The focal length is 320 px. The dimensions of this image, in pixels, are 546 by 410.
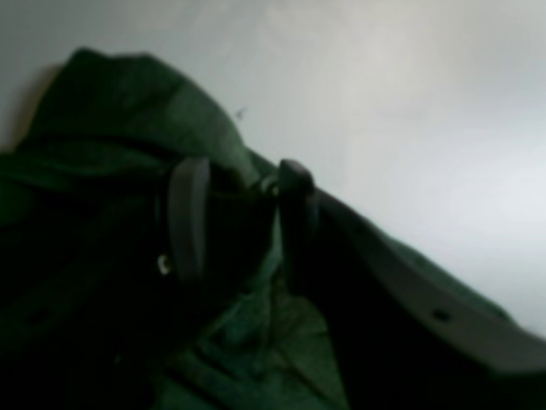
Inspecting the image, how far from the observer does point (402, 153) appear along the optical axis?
166mm

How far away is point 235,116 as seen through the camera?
0.156 m

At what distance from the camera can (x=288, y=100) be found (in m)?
0.159

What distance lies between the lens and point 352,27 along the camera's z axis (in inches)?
6.44

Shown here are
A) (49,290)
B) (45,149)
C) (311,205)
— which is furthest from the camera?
(45,149)

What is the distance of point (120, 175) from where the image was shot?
121mm

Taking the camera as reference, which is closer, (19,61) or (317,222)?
(317,222)

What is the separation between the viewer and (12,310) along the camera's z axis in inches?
2.03

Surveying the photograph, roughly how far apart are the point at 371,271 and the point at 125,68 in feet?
0.407

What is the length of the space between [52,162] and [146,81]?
0.051 metres

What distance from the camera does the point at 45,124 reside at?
0.125 metres

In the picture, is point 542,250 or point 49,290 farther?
point 542,250

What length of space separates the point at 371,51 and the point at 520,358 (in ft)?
0.508

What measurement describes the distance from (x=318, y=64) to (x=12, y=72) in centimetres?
15.2

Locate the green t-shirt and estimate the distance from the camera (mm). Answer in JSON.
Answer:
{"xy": [116, 113], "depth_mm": 125}

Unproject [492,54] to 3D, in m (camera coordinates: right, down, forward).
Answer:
(0.113, -0.078, 0.174)

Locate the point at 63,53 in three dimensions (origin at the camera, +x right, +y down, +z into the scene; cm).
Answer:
(-10.4, -7.5, 14.7)

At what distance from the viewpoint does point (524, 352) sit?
0.048 metres
